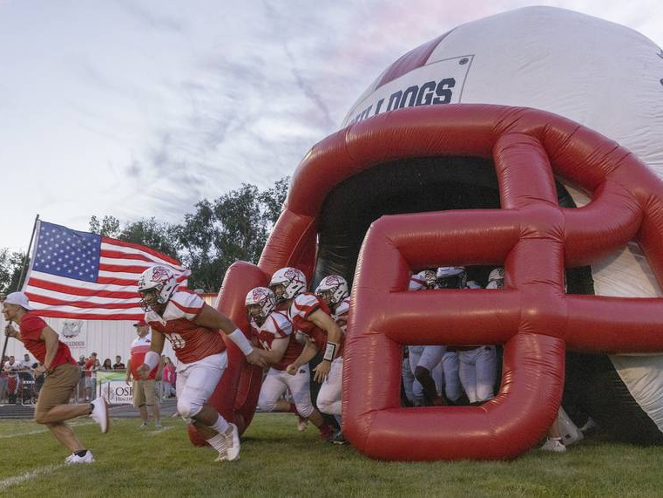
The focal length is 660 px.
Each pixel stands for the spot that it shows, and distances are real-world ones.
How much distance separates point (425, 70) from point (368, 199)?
153 cm

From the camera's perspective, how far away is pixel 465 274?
25.3 ft

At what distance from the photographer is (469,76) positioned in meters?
6.75

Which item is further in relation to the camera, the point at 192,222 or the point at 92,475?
the point at 192,222

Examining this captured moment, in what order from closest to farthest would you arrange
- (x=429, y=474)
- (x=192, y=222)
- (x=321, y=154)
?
(x=429, y=474), (x=321, y=154), (x=192, y=222)

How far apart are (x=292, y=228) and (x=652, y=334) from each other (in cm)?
374

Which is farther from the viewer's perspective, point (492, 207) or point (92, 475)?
point (492, 207)

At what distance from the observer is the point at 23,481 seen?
459cm

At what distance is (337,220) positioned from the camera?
296 inches

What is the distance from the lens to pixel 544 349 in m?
4.96

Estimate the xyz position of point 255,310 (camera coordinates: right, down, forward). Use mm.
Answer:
(-719, 579, 6240)

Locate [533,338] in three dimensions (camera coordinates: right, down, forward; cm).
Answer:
(153, 68, 499)

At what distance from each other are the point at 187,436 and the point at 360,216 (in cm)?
312

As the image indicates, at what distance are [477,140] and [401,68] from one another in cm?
210

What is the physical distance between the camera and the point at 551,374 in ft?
16.2

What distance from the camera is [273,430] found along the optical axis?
799 centimetres

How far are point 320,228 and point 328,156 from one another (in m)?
1.28

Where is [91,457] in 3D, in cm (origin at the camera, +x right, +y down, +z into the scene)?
(-201, 174, 550)

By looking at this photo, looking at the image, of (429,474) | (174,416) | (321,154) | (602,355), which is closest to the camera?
(429,474)

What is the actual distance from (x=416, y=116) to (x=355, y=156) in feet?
2.39

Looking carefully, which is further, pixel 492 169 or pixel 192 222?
pixel 192 222

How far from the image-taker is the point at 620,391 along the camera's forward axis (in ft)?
18.2

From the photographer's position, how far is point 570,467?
4.59 meters
